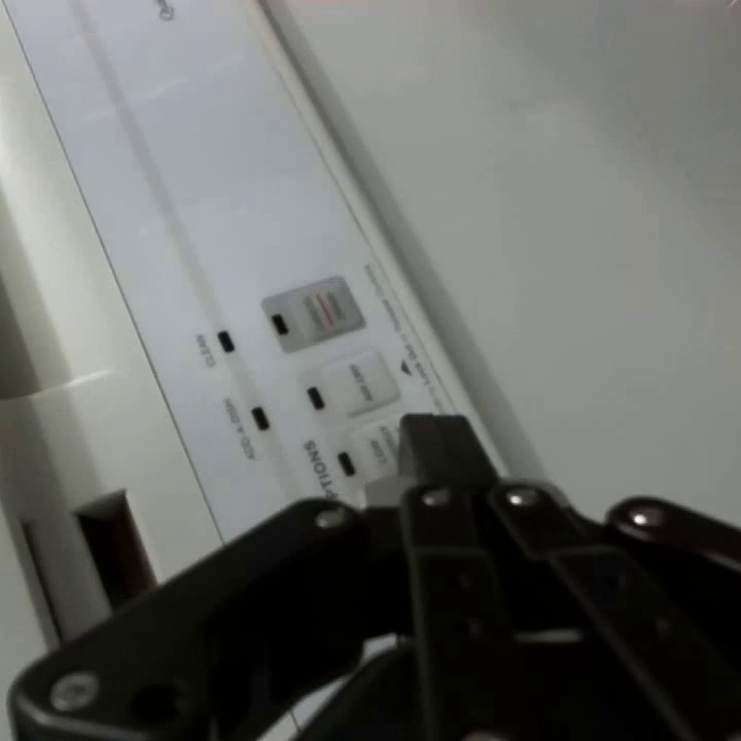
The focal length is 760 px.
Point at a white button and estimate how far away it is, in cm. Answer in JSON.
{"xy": [361, 382], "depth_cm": 19.4}
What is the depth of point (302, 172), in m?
0.217
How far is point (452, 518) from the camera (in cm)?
12.1
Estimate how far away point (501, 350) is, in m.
0.224
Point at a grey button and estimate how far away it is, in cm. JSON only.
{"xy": [313, 313], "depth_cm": 19.9}
